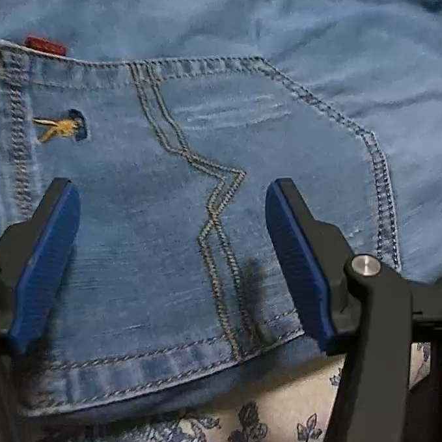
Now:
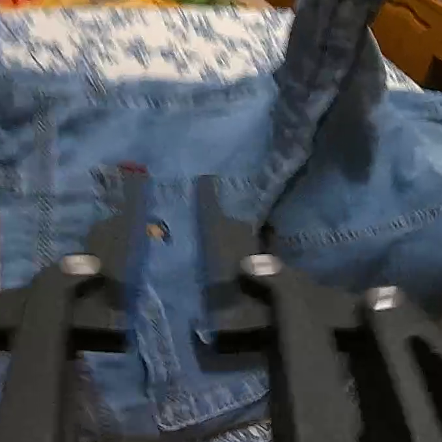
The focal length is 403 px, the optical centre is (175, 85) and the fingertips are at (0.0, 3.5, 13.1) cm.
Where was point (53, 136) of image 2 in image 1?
out of view
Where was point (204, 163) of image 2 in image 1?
[148, 42]
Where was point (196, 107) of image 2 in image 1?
out of view
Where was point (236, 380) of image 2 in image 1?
[156, 353]
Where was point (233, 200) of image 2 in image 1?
[179, 88]
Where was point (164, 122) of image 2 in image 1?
out of view
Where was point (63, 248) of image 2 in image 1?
out of view
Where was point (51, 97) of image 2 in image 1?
out of view
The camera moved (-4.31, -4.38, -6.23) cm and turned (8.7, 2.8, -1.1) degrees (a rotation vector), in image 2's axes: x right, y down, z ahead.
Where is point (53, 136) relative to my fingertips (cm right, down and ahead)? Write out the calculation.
Same point in image 1: out of view, so can't triangulate
Estimated depth: about 23.0 cm
Right of the camera: about -7.3 cm
Down from the camera: about 3.0 cm
Offset = (right, down, depth) - fingertips = (-7.3, 3.0, 23.0) - (0.0, 3.5, 13.1) = (-7.3, -0.5, 9.9) cm
Would closing now pinch that exact spot? no
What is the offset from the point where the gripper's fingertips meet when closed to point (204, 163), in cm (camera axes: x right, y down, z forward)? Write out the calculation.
Same point in image 1: (148, 42)
Lens distortion: small
Corrected for the turn = (148, 42) rotated by (-8.7, -2.8, 1.1) degrees = (129, 103)
Parallax in x = 129 - 204 = -75 px
Pixels from centre = 129 - 175 = -46 px
Depth = (focal length * move right - pixels from centre * move ahead) / parallax = (403 * (-4.31) - (-46) * (-6.23)) / (-75) = (-1736.93 - 286.58) / (-75) = -2023.51 / (-75) = 27.0 cm
Right of the camera = (x - centre x) * depth / focal length = (204 - 175) * 27.0 / 403 = 1.9 cm
Down from the camera = (y - centre y) * depth / focal length = (163 - 85) * 27.0 / 403 = 5.2 cm
Offset = (right, down, depth) - fingertips = (1.9, 5.2, 27.0) - (0.0, 3.5, 13.1) = (1.9, 1.7, 13.9) cm
Would closing now pinch that exact spot? no
